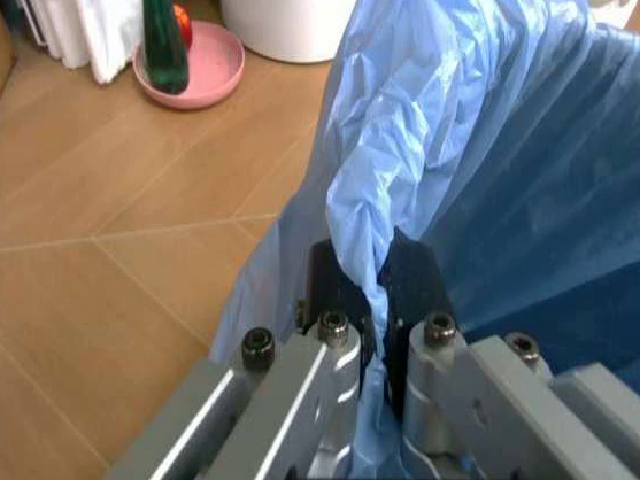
The camera sees the pink dish at column 205, row 63 at a depth of 77.4 centimeters.
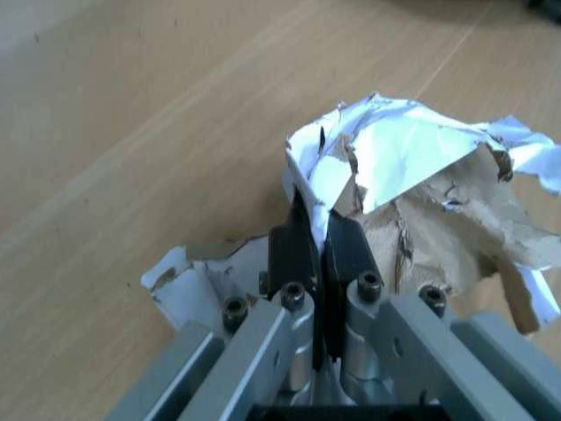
The camera sees the point at column 307, row 114 at a depth of 25.9 centimeters.
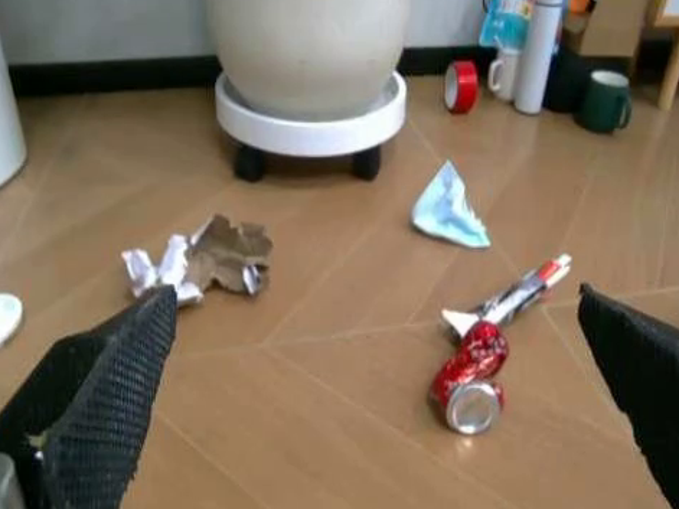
The camera sees the point at column 526, row 191 at a depth of 93.8 centimeters.
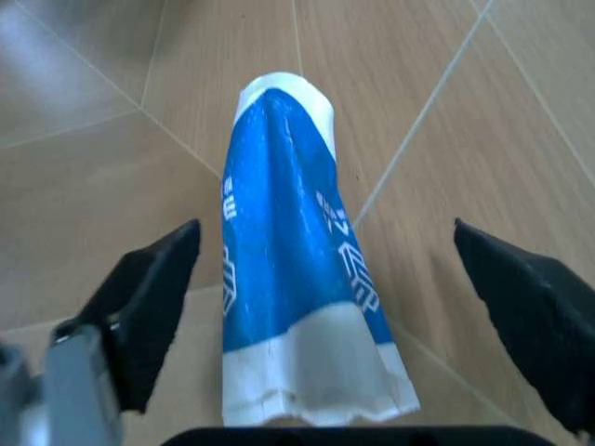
The camera sees the point at column 563, row 341 at a depth of 7.2 centimeters.
